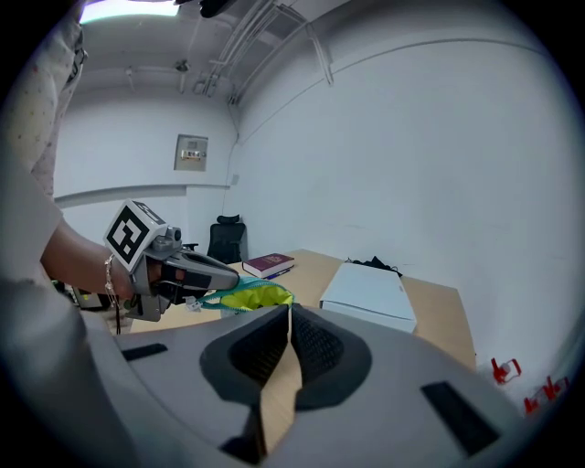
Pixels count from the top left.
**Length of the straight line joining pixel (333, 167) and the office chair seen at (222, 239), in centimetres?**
Around 158.4cm

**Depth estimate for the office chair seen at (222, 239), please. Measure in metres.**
Around 1.742m

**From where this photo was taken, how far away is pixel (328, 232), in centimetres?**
Around 90.0cm

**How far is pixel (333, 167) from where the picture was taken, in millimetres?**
Around 808mm

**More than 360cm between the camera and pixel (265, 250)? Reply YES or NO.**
NO

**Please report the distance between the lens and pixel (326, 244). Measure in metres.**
Around 0.921m

